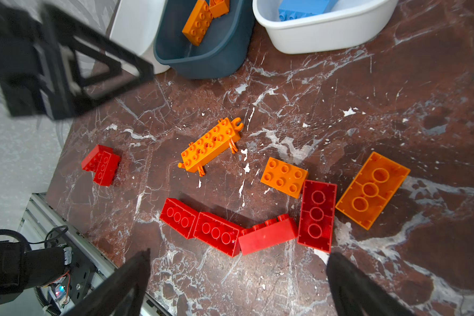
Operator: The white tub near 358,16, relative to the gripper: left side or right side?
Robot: right
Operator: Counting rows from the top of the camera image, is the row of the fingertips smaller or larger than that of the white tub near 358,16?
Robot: larger
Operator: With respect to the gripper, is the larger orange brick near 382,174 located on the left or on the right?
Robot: right
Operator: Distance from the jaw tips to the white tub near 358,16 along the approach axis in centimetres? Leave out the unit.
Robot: 15.8
